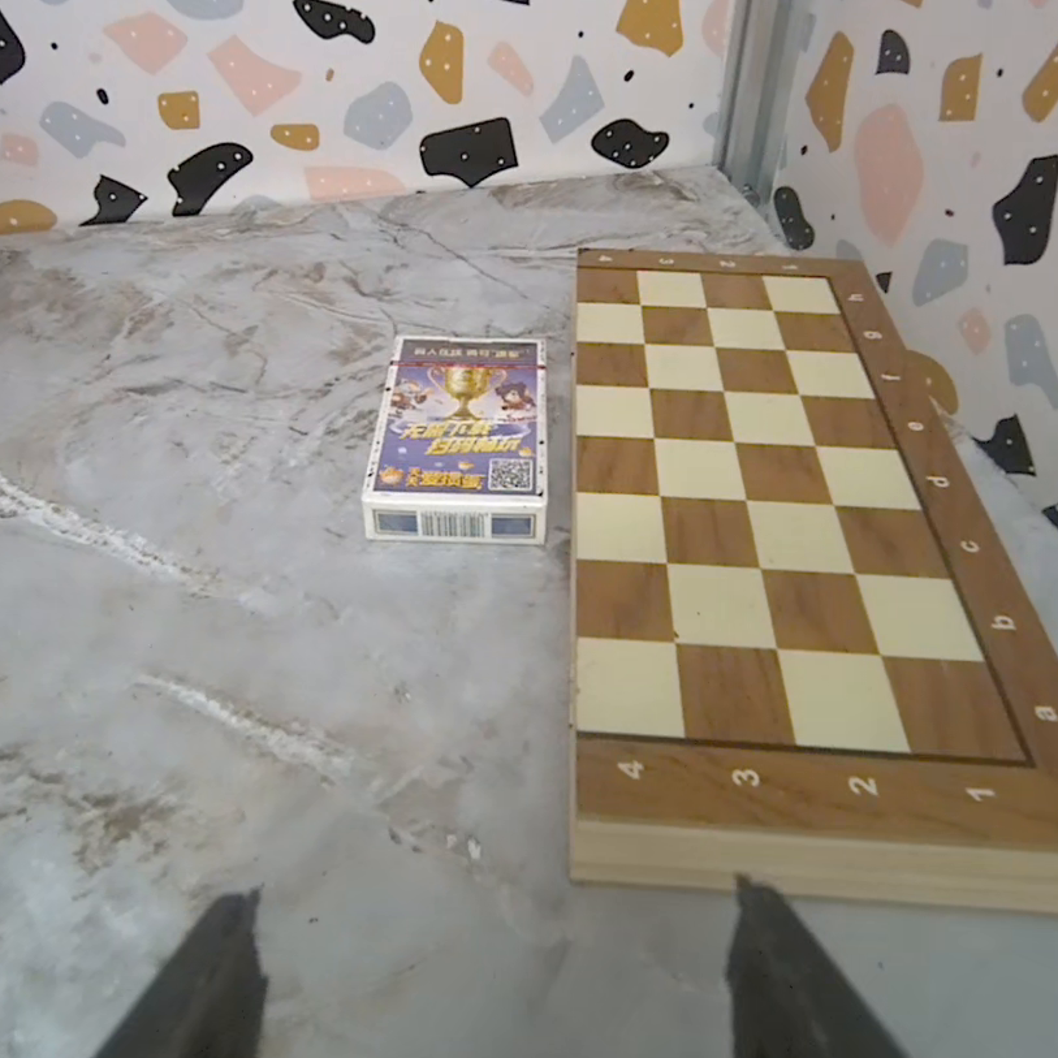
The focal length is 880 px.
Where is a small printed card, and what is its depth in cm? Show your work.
Pixel: (456, 471)
Edges: (376, 437), (545, 441)
Span in the image = sqrt((545 - 376)**2 + (441 - 437)**2) = 169 px
Physical span ~ 5.7 cm
Depth = focal length * physical span / span in the image = 880 * 5.7 / 169 = 29.7 cm
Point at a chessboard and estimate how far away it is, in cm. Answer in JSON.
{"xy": [829, 716], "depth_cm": 20.3}
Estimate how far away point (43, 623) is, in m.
0.26
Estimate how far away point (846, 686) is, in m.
0.21
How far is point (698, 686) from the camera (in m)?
0.21
